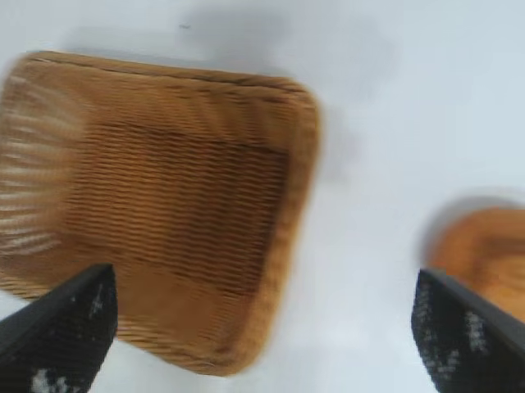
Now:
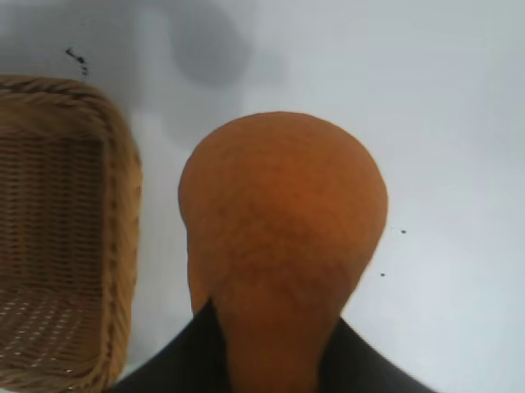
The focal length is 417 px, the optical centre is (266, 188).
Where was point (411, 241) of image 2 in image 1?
out of view
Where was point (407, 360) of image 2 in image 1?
out of view
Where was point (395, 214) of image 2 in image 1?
out of view
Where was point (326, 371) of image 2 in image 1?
on the gripper
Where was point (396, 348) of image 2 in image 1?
out of view
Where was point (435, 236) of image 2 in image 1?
out of view
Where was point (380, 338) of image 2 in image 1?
out of view
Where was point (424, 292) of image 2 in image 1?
out of view
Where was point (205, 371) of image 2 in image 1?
on the gripper
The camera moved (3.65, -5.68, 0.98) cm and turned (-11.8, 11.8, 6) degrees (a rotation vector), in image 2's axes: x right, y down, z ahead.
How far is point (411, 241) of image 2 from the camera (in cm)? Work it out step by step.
Match in image 1: out of view, so can't triangulate
Depth ≈ 30.5 cm
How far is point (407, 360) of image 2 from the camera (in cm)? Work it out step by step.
Match in image 1: out of view, so can't triangulate
Depth ≈ 31.0 cm
